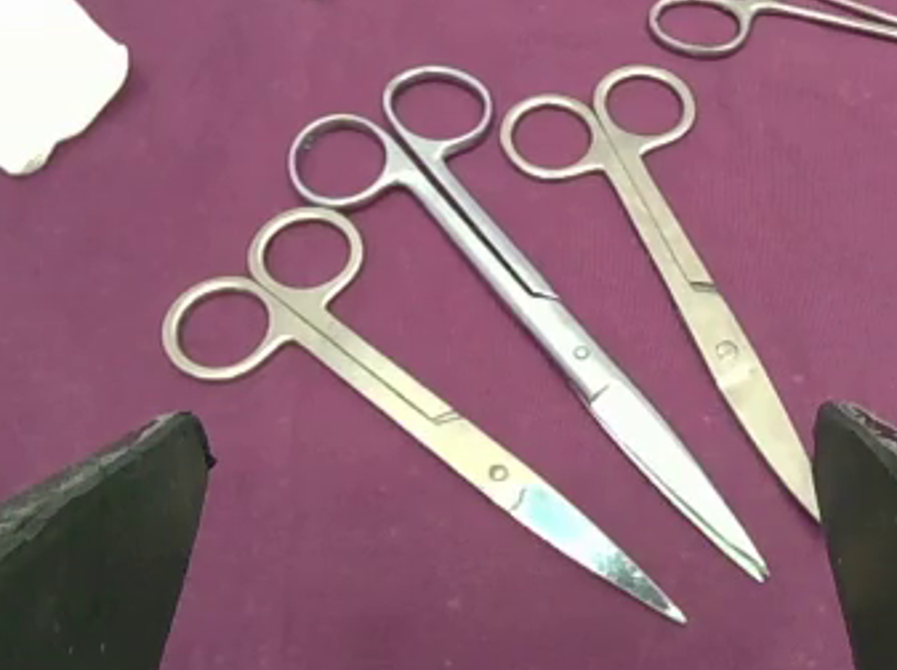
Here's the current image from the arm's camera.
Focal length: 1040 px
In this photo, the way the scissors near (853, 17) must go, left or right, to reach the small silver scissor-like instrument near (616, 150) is left.
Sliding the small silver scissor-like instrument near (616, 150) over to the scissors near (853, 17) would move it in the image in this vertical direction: up.
